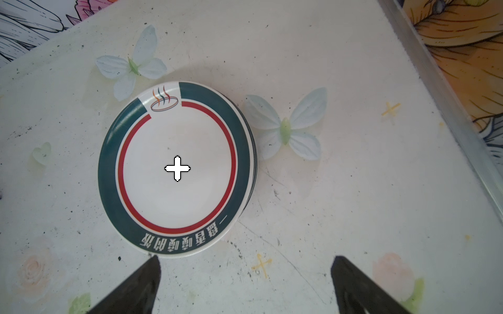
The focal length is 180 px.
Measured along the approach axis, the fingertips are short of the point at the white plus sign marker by 12.2 cm.
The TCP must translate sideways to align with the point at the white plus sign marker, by 7.9 cm left.
